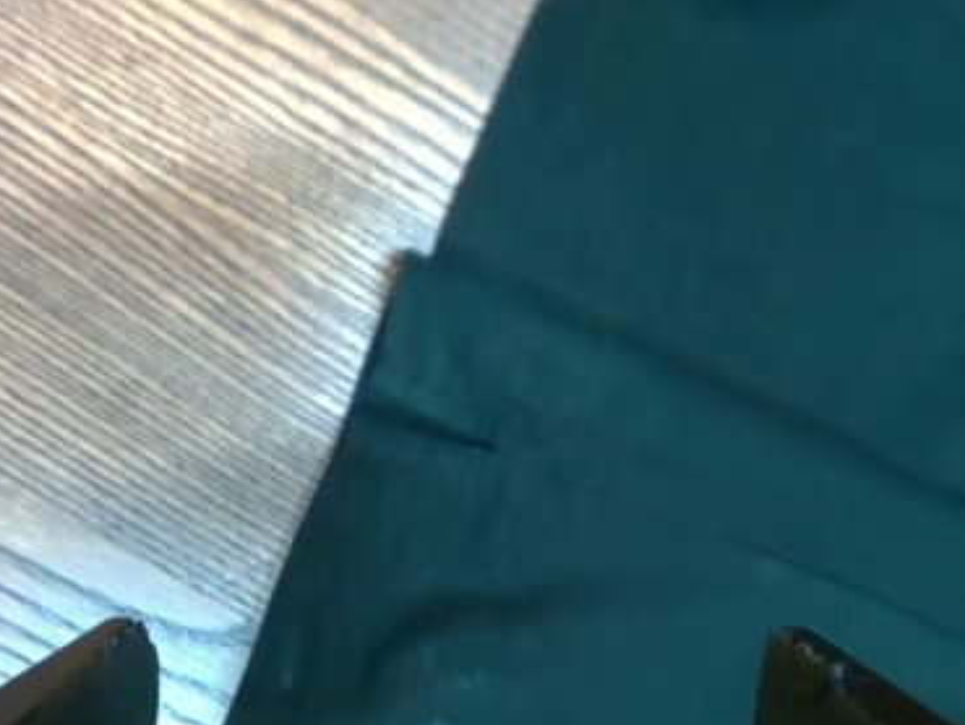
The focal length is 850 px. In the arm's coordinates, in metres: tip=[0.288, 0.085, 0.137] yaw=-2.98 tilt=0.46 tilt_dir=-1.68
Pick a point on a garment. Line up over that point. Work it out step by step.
Garment: at (833, 361)
Spot straight below the gripper: (386, 479)
Gap right in the image ≈ 0.134 m
Gap up in the image ≈ 0.035 m
Image right, in the arm's axes = (cos(yaw), sin(yaw)) = (cos(-2.98), sin(-2.98)) = (-0.987, -0.161)
Image up, in the arm's axes = (-sin(yaw), cos(yaw)) = (0.161, -0.987)
Move = gap right × image right + gap up × image up = 0.134 × (-0.987, -0.161) + 0.035 × (0.161, -0.987) = (-0.127, -0.056) m
Goal = tip + move = (0.288, 0.085) + (-0.127, -0.056) = (0.161, 0.029) m
Distance to move = √((-0.127)² + (-0.056)²) = 0.139 m
Lined up before moving (within 0.02 m)? 0.139 ≥ 0.02, so no
